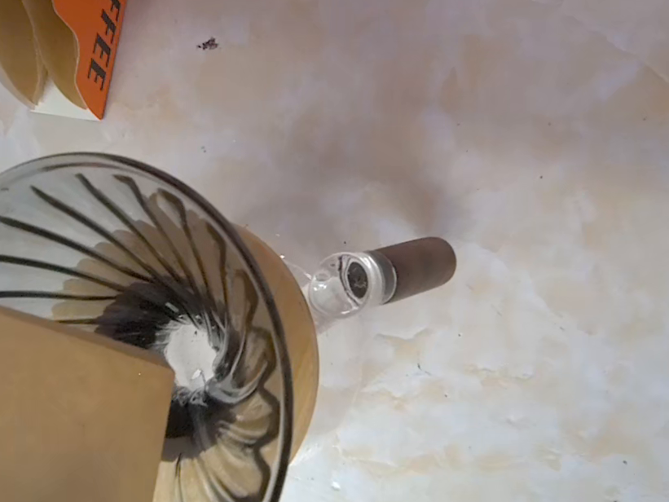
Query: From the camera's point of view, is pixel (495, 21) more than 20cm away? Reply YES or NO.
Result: YES
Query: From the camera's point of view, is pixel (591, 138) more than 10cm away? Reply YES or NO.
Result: YES
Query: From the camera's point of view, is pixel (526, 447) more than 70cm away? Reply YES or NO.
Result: NO
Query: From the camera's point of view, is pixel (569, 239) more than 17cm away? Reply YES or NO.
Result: YES
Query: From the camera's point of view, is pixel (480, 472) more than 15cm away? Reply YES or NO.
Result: YES
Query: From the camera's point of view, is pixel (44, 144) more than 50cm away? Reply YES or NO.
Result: NO
